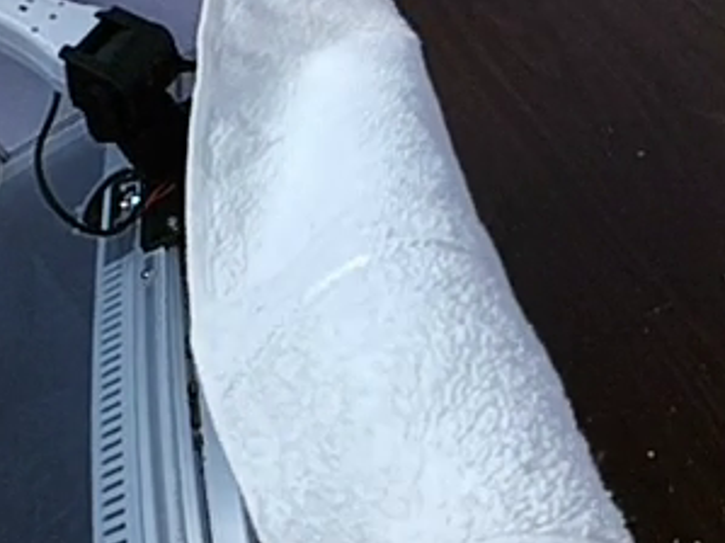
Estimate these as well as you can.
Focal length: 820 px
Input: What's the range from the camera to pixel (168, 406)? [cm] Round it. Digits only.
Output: 53
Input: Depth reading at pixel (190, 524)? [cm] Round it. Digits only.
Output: 46
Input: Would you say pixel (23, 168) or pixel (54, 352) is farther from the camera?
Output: pixel (23, 168)
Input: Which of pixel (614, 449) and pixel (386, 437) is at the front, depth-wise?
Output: pixel (386, 437)
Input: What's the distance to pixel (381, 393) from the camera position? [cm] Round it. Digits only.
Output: 12
